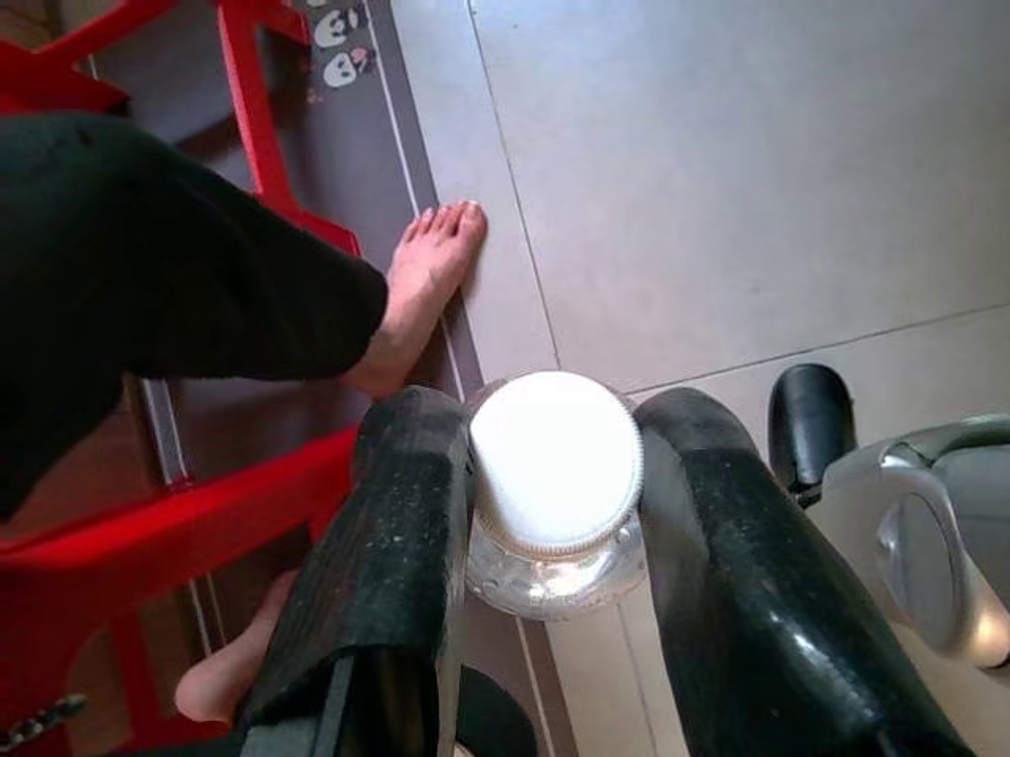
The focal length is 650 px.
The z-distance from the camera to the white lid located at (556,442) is 0.095 metres.
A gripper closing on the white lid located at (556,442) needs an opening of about 0.024 metres.
